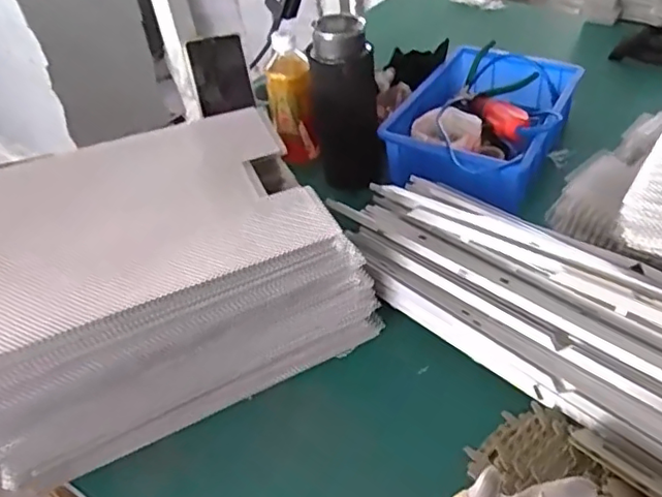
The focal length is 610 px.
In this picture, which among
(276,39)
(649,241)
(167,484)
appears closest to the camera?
(649,241)

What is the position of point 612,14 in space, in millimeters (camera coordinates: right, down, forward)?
(548, -455, 1108)

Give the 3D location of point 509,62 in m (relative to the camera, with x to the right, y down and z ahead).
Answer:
(0.283, -0.295, 0.924)

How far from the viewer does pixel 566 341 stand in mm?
539

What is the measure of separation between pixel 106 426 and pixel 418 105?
0.580 metres

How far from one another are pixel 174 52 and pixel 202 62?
39 millimetres

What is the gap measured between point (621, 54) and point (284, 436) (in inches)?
34.66

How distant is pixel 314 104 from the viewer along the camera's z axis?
827mm

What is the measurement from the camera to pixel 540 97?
912mm

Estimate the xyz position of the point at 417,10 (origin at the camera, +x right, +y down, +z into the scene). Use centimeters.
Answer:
(18.8, -51.4, 128.3)

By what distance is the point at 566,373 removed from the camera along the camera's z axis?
0.532 m

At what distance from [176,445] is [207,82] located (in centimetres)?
47.1

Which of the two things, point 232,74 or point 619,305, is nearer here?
point 619,305

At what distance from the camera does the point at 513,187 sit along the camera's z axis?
2.407ft

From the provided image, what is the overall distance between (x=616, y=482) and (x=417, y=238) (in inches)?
12.91

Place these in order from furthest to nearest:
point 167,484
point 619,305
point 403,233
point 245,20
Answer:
point 245,20 → point 403,233 → point 167,484 → point 619,305

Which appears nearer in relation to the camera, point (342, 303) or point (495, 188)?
point (342, 303)

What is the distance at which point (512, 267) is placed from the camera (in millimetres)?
597

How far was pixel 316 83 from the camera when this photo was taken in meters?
0.783

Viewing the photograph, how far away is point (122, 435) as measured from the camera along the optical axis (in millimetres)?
572

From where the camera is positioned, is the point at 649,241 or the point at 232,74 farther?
the point at 232,74

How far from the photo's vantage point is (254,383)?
2.009ft

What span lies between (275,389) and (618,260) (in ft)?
1.264
